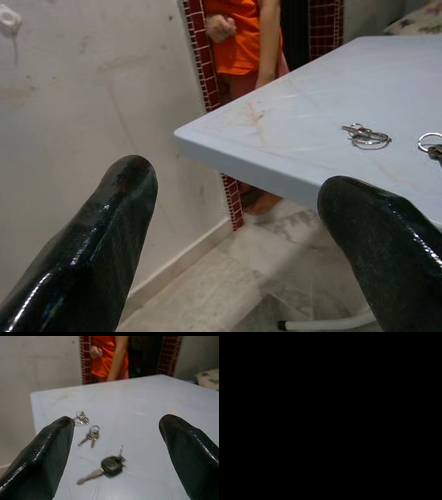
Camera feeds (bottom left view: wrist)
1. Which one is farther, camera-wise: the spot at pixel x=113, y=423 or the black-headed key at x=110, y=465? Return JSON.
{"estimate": "spot at pixel x=113, y=423"}
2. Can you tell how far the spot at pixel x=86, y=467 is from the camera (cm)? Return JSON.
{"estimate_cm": 24.6}
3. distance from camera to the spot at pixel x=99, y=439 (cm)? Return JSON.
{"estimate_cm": 31.2}
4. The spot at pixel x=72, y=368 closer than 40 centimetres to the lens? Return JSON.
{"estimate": false}
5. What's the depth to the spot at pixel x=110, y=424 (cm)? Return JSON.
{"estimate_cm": 36.6}
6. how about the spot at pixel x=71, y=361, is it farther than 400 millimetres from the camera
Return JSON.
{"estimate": true}
